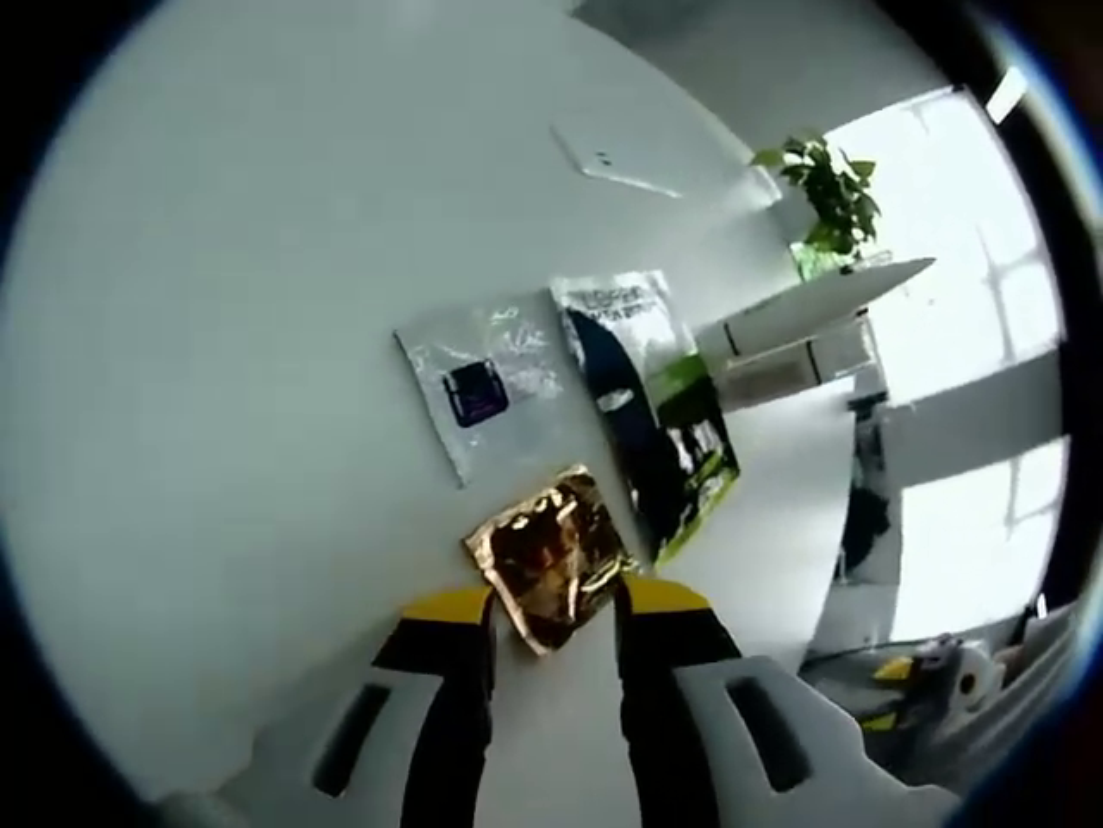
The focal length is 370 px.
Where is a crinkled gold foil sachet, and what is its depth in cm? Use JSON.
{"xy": [547, 556], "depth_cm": 13.6}
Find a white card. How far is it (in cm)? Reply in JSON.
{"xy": [612, 156], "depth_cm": 26.2}
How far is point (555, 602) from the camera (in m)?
0.133
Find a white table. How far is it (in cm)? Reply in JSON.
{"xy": [257, 432], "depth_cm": 8.7}
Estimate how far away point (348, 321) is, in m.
0.113
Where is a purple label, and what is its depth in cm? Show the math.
Position in the image: (483, 388)
Endpoints: (465, 366), (486, 417)
Size in pixels = √((486 - 465)² + (417 - 366)²) = 55 px
Real size ≈ 2.1 cm
Distance from the camera = focal length × real size / size in pixels = 370 × 2.1 / 55 = 14.1 cm
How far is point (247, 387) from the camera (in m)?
0.086
